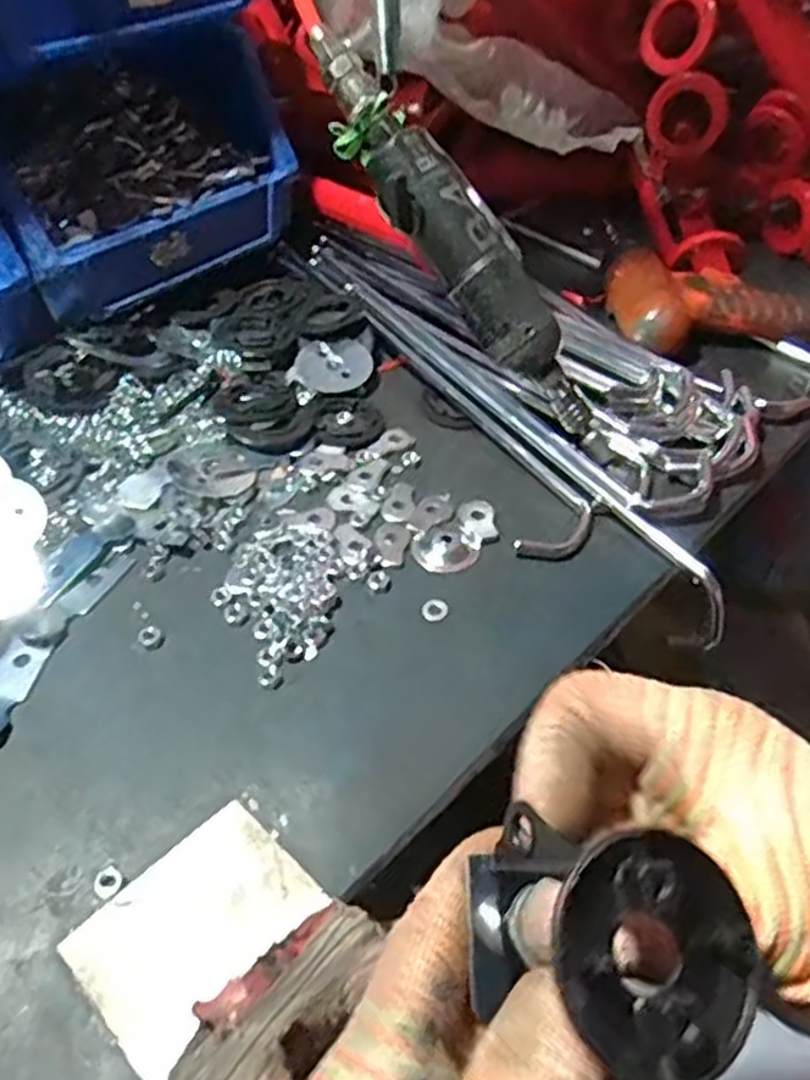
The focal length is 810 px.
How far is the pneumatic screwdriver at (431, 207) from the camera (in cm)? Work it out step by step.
Edges: (308, 41), (590, 417)
Actual size across the view: about 24.5 cm
Size in pixels = sqrt((590 - 308)^2 + (417 - 41)^2) = 470 px
Depth = focal length * actual size / size in pixels = 810 * 24.5 / 470 = 42.2 cm
